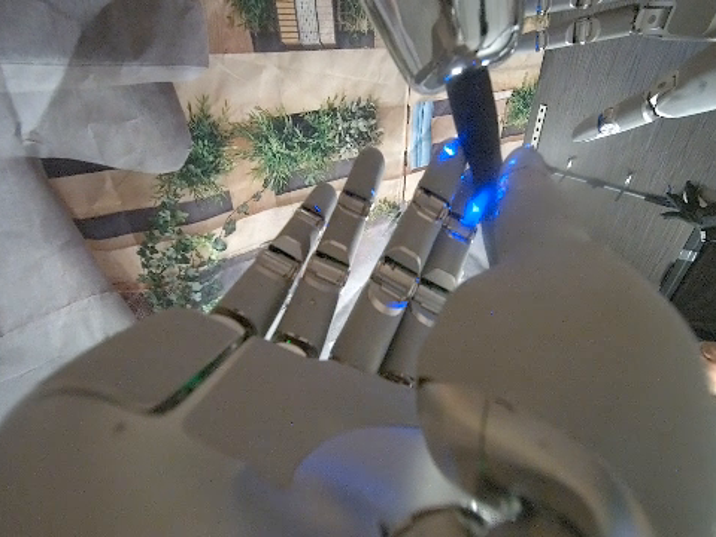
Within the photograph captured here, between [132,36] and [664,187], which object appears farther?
[664,187]

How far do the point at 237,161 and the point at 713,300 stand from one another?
2078mm

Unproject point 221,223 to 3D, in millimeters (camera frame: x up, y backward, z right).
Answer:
(61, -503, -200)

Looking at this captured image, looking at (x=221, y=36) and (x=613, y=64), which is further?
(x=613, y=64)

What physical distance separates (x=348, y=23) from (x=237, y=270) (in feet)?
1.26

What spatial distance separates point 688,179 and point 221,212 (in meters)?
1.83

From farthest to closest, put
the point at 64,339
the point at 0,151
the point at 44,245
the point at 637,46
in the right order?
the point at 637,46, the point at 64,339, the point at 44,245, the point at 0,151

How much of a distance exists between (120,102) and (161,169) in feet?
0.25

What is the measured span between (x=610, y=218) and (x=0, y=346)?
212.8cm

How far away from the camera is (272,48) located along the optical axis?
1.492 feet

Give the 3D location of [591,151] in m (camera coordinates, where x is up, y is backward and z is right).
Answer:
(0.527, -1.607, 1.145)

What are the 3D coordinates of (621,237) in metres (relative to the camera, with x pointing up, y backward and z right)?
(0.141, -1.641, 1.333)

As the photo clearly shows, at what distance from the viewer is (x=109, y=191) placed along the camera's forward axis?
1.428 feet

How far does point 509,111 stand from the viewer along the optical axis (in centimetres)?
81.5

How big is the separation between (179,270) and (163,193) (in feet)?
0.34

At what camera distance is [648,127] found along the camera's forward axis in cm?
141.2

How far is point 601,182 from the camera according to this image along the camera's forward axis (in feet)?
5.30

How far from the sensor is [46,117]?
15.38 inches

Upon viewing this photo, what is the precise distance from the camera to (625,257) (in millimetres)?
1656

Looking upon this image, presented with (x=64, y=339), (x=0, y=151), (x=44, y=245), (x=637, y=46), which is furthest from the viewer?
(x=637, y=46)

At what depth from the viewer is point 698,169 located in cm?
133.0

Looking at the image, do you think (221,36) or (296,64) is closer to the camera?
(221,36)

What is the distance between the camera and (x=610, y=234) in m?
1.67
